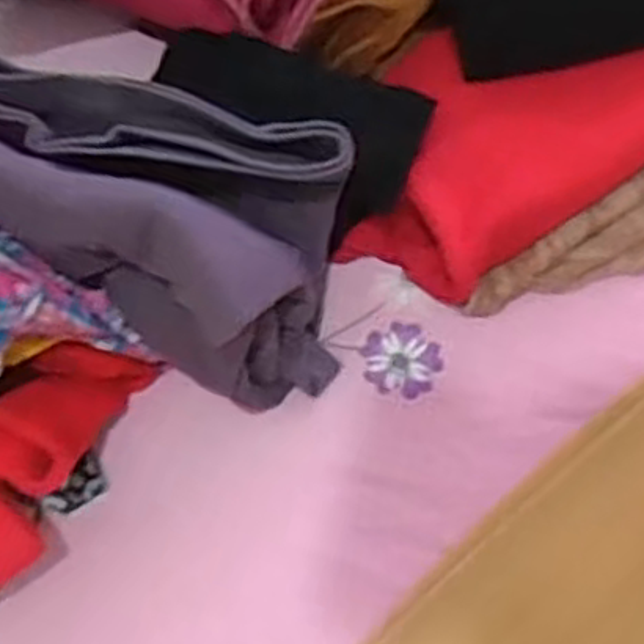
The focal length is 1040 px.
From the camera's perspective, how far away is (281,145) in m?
0.543

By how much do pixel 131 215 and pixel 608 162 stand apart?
0.285 metres

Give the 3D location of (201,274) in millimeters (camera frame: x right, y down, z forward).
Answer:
(-59, -24, 509)

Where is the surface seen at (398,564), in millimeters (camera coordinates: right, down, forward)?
(41, 131, 577)

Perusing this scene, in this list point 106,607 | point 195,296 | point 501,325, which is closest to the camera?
point 195,296

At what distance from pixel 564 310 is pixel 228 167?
0.767ft

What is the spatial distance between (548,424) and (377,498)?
10.9 centimetres

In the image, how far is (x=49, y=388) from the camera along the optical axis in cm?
54.8

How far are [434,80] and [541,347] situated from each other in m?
0.171

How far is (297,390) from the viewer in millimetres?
608

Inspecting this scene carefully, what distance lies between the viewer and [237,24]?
0.610 m

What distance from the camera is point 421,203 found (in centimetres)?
60.3

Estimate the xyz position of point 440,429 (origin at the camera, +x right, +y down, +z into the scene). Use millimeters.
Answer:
(68, 61, 607)

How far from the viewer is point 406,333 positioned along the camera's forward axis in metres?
0.624

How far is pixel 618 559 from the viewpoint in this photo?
1.911 feet

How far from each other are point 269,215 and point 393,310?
109 mm

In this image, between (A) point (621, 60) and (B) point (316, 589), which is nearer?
(B) point (316, 589)

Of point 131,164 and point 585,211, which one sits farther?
point 585,211

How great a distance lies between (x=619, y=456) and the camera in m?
0.589

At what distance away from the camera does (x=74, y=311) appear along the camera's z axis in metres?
0.526

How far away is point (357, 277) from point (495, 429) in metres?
0.127

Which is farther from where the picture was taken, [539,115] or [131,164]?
[539,115]

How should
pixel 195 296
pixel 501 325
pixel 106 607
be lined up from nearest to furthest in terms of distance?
pixel 195 296, pixel 106 607, pixel 501 325
